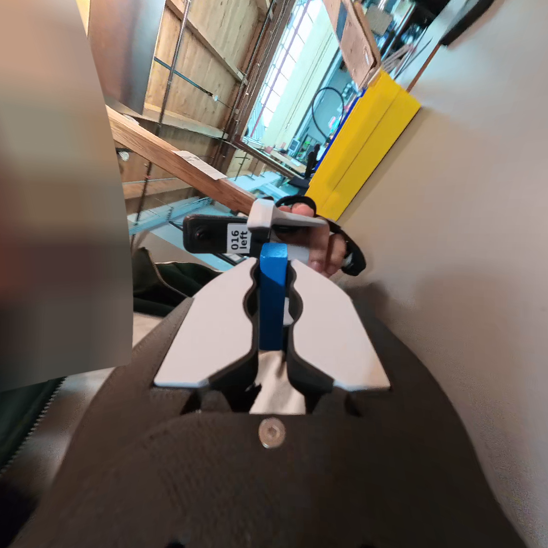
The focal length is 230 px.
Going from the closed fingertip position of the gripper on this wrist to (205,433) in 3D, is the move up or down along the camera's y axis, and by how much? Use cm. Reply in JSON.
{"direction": "down", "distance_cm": 4.2}

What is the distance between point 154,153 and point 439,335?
2339mm

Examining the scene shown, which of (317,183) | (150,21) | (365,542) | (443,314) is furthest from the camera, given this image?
(150,21)

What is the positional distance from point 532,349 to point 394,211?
236mm

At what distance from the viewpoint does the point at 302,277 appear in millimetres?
111

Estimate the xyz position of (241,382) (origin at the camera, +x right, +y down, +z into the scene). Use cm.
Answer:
(-1.0, 3.4, 7.2)

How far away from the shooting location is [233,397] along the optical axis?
7.4 cm

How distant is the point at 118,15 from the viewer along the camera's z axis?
1736 mm

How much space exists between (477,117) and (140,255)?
47.7 cm

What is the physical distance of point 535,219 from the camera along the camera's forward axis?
12.5 centimetres

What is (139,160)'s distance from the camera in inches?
152.98

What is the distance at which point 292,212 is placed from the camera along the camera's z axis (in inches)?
8.44

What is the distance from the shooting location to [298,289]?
103 millimetres

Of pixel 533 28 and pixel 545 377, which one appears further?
pixel 533 28

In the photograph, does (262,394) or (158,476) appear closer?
(158,476)

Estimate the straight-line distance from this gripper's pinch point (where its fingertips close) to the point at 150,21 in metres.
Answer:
2.63

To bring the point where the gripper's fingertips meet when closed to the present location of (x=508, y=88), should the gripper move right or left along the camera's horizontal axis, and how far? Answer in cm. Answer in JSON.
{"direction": "right", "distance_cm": 21.5}

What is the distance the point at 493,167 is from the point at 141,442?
260 mm

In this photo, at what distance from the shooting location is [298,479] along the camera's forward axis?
44 mm

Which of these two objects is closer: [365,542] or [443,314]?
[365,542]

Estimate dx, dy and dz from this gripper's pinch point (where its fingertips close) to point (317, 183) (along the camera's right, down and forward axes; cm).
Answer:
(9.8, -19.6, 36.8)

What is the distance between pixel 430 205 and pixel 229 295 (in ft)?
0.75

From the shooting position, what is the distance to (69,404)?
0.20 m

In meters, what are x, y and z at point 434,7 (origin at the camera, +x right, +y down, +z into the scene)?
(0.762, -1.265, 1.091)

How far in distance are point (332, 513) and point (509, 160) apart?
23.5cm

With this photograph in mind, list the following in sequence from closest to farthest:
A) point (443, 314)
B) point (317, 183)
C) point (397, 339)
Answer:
point (397, 339) → point (443, 314) → point (317, 183)

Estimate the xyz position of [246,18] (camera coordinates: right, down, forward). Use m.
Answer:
(-0.528, -4.896, 4.409)
